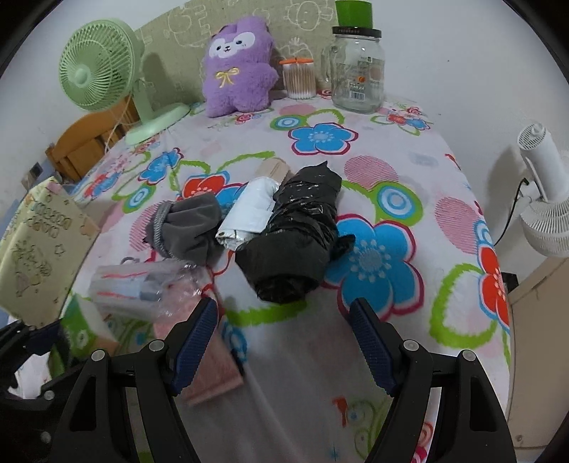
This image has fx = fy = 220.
Out of the grey rolled cloth at <189, 228> and the cotton swab jar at <299, 78>, the one further from the camera is the cotton swab jar.
Seen from the camera, the black plastic roll at <295, 235> lies at a depth of 107 mm.
Depth comparison of the white roll at <249, 214> and the purple plush at <238, 68>: the farther is the purple plush.
